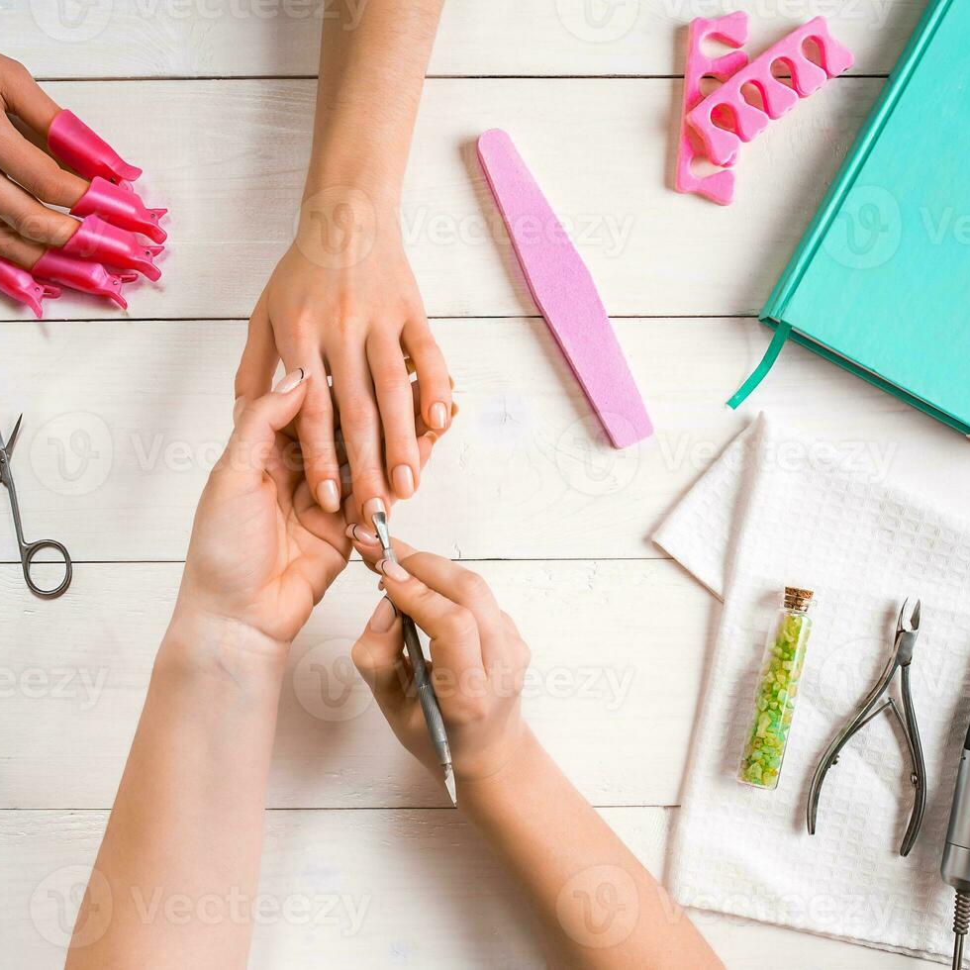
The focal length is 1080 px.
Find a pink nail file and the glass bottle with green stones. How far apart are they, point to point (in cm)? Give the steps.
Pink nail file: pixel (563, 291), depth ≈ 56.7 cm
Glass bottle with green stones: pixel (777, 691), depth ≈ 54.8 cm
Gap across the image ≈ 23.3 cm
Depth gap = 56.7 − 54.8 = 1.9 cm
Distance = √(gap across the image² + depth gap²) = √(23.3² + 1.9²) = 23.4 cm
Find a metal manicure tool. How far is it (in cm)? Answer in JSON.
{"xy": [419, 669], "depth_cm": 48.1}
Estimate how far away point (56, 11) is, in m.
0.578
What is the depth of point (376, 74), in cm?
53.6
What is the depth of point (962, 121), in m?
0.558
